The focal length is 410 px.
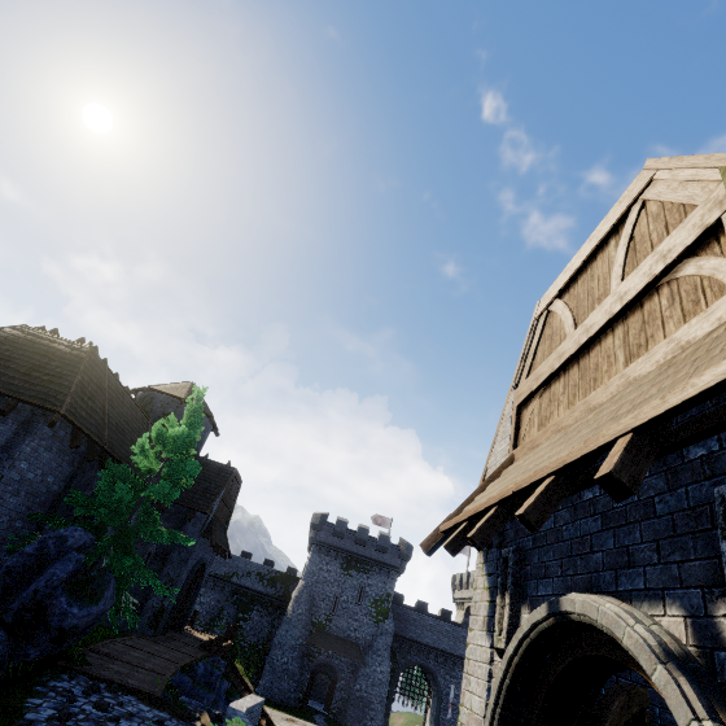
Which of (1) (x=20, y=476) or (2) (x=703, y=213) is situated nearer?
(2) (x=703, y=213)

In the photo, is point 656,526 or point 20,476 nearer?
point 656,526

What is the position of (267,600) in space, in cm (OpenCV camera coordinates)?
(-1050, 2602, 4590)

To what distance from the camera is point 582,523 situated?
4.61 metres

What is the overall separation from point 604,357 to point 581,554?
2347 mm

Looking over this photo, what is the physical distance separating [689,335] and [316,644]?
47508 millimetres

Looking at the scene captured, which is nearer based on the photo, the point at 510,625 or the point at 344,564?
the point at 510,625

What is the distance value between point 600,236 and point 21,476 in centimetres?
1637

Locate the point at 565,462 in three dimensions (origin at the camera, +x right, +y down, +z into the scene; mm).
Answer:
(1750, 853, 3658)

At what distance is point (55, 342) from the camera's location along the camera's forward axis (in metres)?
15.8

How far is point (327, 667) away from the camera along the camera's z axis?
42.4m

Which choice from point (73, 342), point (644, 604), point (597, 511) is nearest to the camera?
point (644, 604)

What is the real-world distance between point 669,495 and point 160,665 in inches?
714

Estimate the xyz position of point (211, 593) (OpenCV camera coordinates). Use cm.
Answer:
(-1664, 2522, 4582)

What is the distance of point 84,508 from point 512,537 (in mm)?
13201

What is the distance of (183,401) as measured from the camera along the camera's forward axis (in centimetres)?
2611

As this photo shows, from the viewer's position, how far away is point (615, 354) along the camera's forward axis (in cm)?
506

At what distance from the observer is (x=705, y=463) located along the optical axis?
3294 millimetres

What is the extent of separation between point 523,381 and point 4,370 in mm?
16089

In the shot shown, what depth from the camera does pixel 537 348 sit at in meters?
7.56

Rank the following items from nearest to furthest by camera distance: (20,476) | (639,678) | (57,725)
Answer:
(639,678), (57,725), (20,476)

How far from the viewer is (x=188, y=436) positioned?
1606cm

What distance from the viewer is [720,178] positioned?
4046 mm
